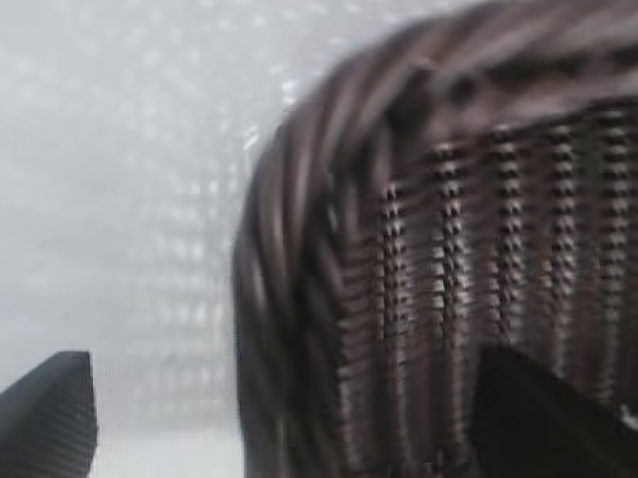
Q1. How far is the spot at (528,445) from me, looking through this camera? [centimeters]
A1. about 10.8 cm

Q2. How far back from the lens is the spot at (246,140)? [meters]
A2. about 0.175 m

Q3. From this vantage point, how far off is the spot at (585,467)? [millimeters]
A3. about 93 mm

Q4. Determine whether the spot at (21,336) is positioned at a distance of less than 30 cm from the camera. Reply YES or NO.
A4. YES

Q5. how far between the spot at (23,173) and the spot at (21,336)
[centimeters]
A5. about 4.4 cm

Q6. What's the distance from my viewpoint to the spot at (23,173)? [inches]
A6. about 6.3 in

